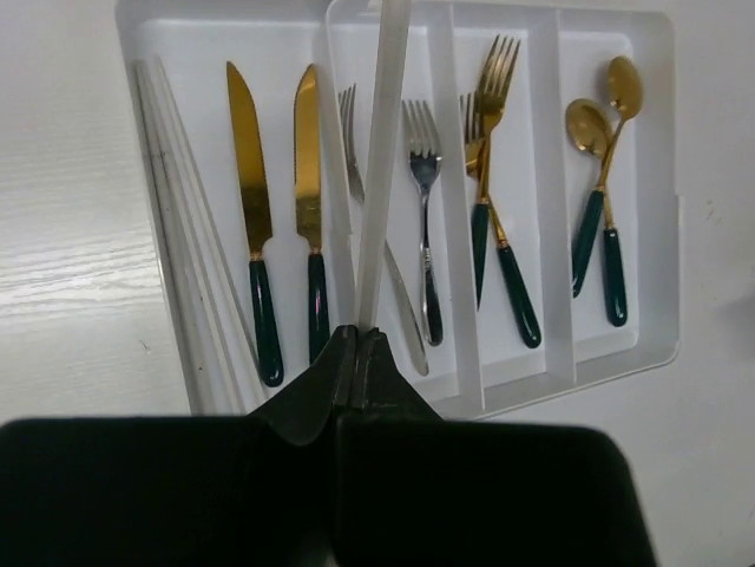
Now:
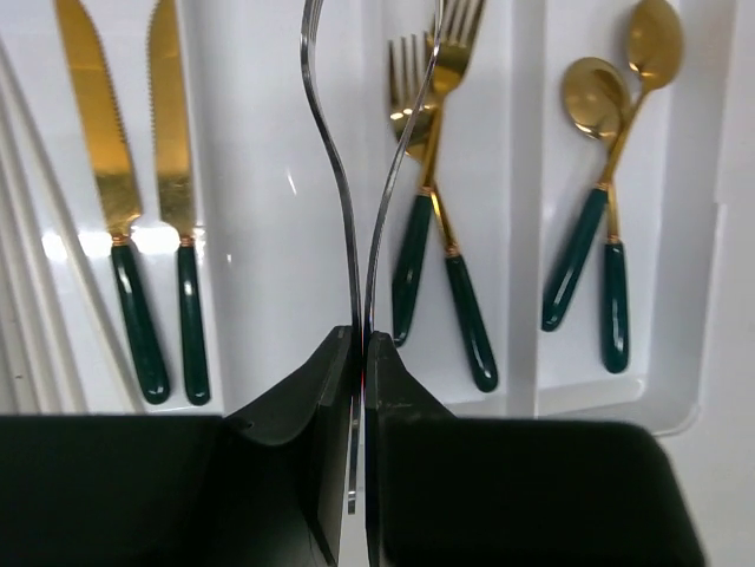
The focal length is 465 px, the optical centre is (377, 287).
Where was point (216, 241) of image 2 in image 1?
[338, 248]
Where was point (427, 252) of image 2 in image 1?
[487, 245]
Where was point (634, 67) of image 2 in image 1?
[613, 104]
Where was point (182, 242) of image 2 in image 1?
[313, 251]
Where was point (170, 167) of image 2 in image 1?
[305, 194]
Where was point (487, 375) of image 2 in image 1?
[532, 335]
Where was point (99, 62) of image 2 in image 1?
[253, 120]
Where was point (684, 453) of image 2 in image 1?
[669, 386]
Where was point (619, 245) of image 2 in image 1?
[614, 230]
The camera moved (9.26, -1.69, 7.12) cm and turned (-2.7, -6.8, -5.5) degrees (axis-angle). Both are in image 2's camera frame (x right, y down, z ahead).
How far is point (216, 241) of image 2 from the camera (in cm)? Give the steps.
Match in image 1: (338, 248)
Lens distortion: small
Corrected for the turn = (338, 248) rotated by (2.7, 6.8, 5.5) degrees = (398, 225)
Shift in x = 398 - 216 = 182 px
Pixels from centre = 398 - 377 = 21 px
Depth = (focal length × move right - pixels from centre × move ahead) / shift = (465 × 9.26 - 21 × 7.12) / 182 = (4305.9 - 149.52) / 182 = 4156.38 / 182 = 22.8 cm
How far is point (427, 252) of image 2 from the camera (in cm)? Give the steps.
Match in image 1: (487, 245)
Lens distortion: small
Corrected for the turn = (487, 245) rotated by (2.7, 6.8, 5.5) degrees = (553, 235)
Shift in x = 553 - 427 = 126 px
Pixels from centre = 553 - 377 = 176 px
Depth = (focal length × move right - pixels from centre × move ahead) / shift = (465 × 9.26 - 176 × 7.12) / 126 = (4305.9 - 1253.12) / 126 = 3052.78 / 126 = 24.2 cm
